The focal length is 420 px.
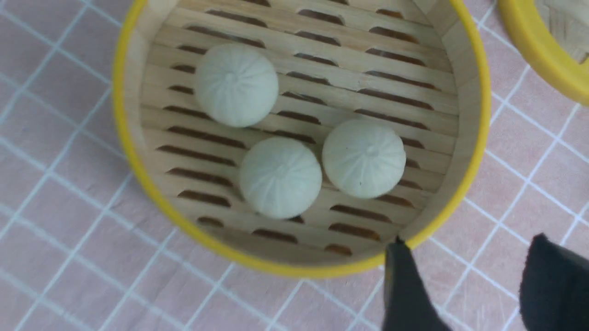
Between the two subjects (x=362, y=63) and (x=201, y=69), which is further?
(x=362, y=63)

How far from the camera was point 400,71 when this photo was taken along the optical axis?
27.8 cm

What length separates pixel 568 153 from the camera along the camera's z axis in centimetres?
31.5

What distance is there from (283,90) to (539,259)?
20.1cm

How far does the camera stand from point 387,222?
27.3 centimetres

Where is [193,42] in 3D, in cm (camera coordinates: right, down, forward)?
(-7.0, -8.3, 26.6)

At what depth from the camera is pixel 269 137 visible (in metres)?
0.270

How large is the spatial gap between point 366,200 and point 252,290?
0.110 metres

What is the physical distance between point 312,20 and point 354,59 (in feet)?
0.126

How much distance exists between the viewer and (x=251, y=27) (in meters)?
0.274

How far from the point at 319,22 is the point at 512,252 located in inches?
8.58

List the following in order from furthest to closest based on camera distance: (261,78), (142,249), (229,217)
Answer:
(142,249) > (229,217) > (261,78)

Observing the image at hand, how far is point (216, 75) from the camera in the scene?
23.6 cm

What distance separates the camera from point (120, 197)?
0.307 meters

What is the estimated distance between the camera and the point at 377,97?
10.98 inches

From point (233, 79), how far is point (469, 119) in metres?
0.150

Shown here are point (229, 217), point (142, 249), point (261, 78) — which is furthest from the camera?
point (142, 249)

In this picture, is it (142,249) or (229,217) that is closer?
(229,217)

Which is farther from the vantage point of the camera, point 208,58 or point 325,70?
point 325,70

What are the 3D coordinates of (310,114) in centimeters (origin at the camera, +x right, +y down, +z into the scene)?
(0.5, -3.9, 27.5)

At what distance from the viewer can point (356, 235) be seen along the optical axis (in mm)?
273

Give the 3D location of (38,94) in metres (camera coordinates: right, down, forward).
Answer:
(-0.194, -0.057, 0.308)

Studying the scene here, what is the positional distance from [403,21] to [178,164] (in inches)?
6.79
